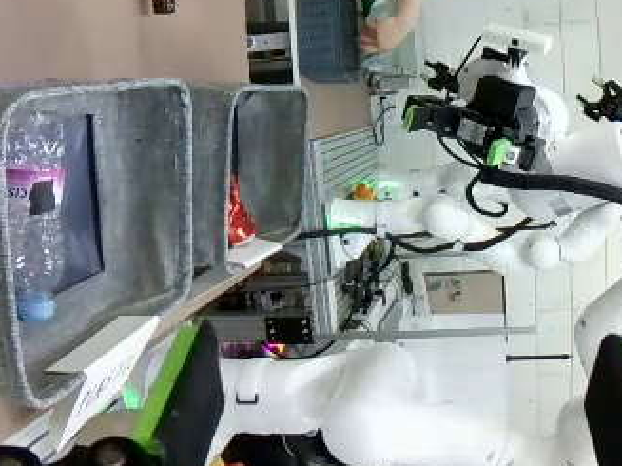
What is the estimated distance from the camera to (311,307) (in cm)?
217.5

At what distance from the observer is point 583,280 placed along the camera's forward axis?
12.788 feet

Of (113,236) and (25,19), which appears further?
(113,236)

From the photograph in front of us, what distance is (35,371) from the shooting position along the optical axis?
1.731 ft

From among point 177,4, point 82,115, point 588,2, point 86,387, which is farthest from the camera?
point 588,2

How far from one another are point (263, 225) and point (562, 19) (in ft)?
10.774

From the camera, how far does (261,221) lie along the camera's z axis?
1.058 meters

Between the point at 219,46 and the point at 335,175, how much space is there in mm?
1349

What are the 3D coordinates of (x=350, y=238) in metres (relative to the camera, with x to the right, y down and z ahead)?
(0.131, 0.019, 2.269)

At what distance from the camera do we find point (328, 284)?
2154 mm

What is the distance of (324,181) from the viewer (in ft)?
7.070

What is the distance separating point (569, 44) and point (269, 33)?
2.425 metres

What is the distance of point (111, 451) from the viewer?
0.105 metres

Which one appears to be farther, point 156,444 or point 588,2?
point 588,2

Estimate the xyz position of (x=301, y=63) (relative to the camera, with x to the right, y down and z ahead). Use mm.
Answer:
(-31, -492, 1970)

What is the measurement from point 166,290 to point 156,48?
300mm

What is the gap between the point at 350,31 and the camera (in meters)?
1.987

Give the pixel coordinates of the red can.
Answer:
(240,219)

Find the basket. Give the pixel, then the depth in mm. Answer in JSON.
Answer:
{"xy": [271, 137], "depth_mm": 1039}
